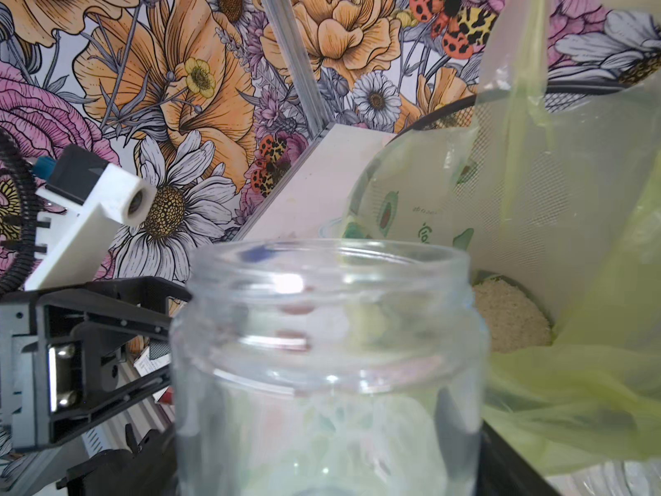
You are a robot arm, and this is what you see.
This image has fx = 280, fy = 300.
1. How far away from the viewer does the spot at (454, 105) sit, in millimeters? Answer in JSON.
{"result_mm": 241}
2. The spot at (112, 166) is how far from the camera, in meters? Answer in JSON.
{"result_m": 0.181}
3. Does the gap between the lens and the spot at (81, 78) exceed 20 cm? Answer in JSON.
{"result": true}
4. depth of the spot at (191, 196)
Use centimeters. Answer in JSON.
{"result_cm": 58.3}
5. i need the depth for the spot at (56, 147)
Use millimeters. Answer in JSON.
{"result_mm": 408}
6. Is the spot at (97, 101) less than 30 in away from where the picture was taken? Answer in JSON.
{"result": true}
